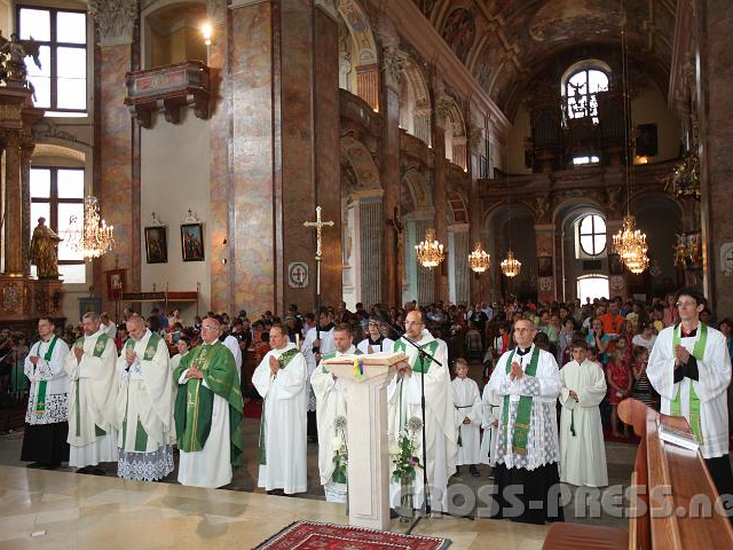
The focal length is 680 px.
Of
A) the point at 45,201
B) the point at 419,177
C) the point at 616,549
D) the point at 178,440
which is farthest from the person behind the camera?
the point at 419,177

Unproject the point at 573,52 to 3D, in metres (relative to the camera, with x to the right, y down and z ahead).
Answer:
(10.88, -11.73, 36.10)

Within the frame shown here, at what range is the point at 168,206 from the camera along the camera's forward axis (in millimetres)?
17809

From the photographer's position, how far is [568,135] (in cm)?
3535

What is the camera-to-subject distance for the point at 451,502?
6275 millimetres

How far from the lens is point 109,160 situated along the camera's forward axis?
18.4 metres

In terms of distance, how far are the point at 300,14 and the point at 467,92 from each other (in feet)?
49.5

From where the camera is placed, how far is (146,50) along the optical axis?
18538 millimetres

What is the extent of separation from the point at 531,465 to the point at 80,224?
17539 millimetres

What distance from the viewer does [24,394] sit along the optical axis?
1317 centimetres

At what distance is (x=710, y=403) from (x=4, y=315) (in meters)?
15.6

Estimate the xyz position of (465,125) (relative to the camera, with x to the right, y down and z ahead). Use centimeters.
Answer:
(434, -656, 3005)

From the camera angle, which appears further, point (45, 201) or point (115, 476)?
point (45, 201)

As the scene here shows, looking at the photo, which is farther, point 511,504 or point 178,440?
point 178,440

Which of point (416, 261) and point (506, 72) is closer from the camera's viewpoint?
point (416, 261)

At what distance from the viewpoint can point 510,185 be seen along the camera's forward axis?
32046mm

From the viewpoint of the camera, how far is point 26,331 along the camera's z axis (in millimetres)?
16118

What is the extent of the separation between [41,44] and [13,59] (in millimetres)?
3497

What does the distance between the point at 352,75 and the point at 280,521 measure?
18.0 meters

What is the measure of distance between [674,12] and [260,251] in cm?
1923

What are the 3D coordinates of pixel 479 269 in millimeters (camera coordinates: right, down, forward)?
(4456, -205, 27077)

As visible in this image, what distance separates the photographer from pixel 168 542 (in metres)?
5.16

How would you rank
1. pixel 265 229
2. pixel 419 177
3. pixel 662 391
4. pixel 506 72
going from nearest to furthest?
pixel 662 391
pixel 265 229
pixel 419 177
pixel 506 72
